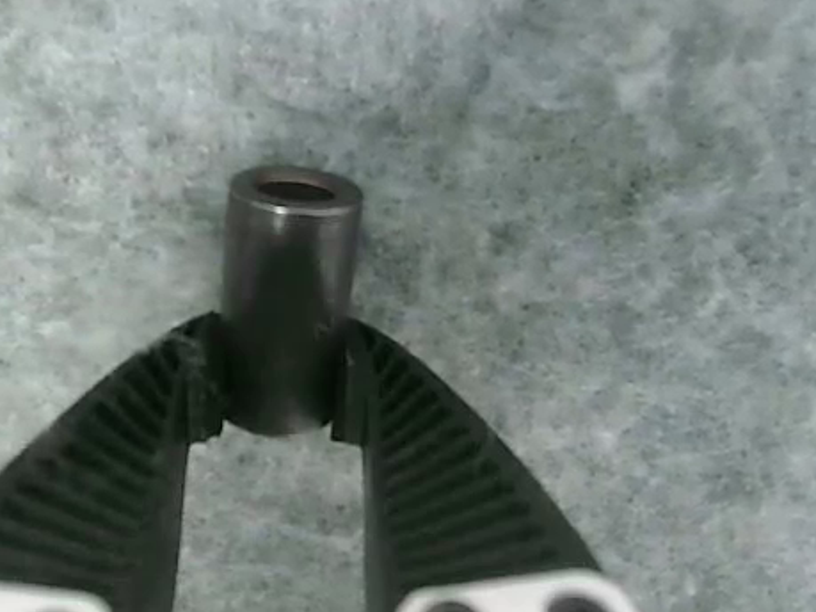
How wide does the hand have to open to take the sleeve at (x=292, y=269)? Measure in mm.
18 mm
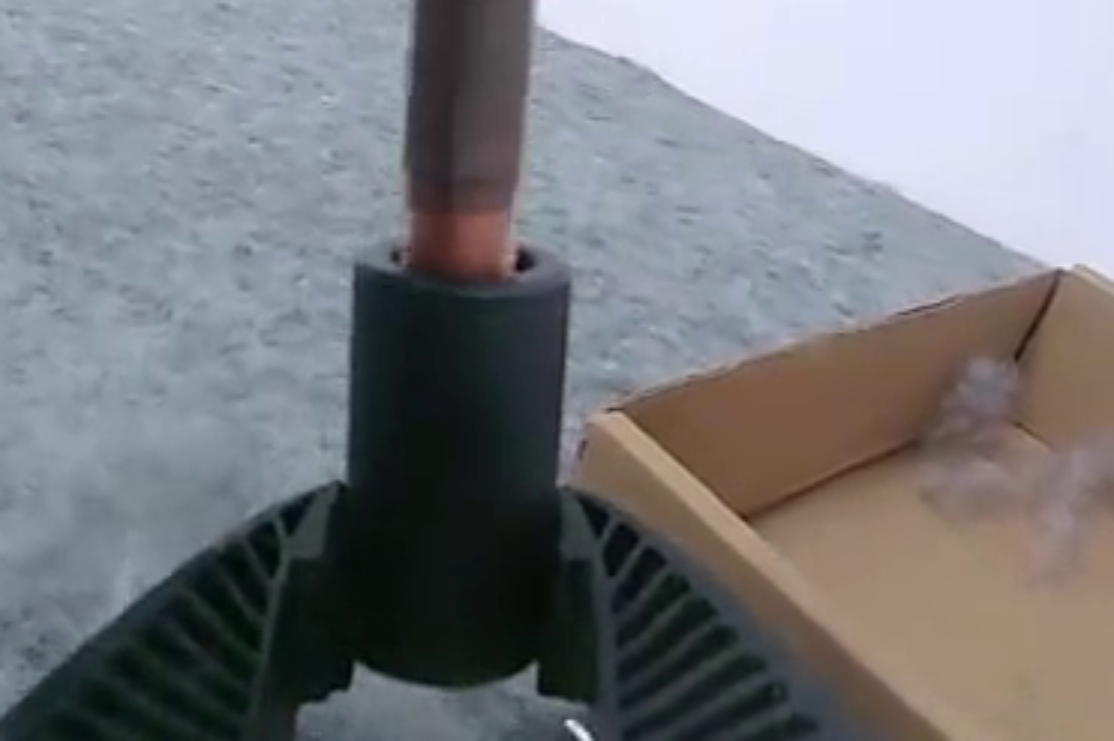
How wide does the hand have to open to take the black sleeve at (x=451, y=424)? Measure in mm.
19 mm
